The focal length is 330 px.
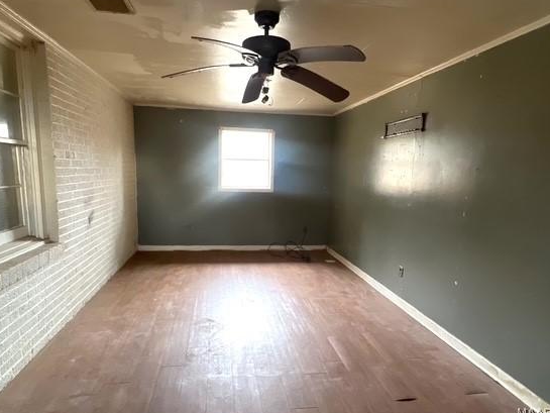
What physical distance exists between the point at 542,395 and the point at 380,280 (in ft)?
6.19

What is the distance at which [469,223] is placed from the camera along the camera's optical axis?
2379 millimetres

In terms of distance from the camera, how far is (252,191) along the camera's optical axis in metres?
5.26

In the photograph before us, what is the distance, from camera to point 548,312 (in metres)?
1.81

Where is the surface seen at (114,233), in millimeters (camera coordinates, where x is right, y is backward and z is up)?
(-1967, -4029, -335)

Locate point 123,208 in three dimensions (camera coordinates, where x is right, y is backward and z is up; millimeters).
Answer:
(-2013, -4371, -27)

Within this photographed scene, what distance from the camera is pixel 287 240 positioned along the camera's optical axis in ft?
17.8

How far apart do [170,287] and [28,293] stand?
1.55 m

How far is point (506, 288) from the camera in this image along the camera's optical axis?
2.08m

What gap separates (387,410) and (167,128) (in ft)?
14.7

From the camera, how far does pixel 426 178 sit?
2903 mm

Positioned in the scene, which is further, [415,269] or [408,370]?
[415,269]

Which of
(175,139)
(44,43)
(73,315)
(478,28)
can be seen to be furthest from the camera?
(175,139)

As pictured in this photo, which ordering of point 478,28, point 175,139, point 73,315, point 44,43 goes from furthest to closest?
1. point 175,139
2. point 73,315
3. point 44,43
4. point 478,28

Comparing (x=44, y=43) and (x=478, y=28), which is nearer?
(x=478, y=28)

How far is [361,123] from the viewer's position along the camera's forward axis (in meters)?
4.24

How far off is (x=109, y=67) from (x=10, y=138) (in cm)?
119

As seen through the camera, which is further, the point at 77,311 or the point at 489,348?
the point at 77,311

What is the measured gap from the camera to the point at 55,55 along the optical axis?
2.49 m

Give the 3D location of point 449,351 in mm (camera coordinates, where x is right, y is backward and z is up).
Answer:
(1320, -2457, -1099)

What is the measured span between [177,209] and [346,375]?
3.74 metres

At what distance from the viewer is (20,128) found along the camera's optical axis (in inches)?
92.6

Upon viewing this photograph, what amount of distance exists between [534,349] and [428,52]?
6.87 feet
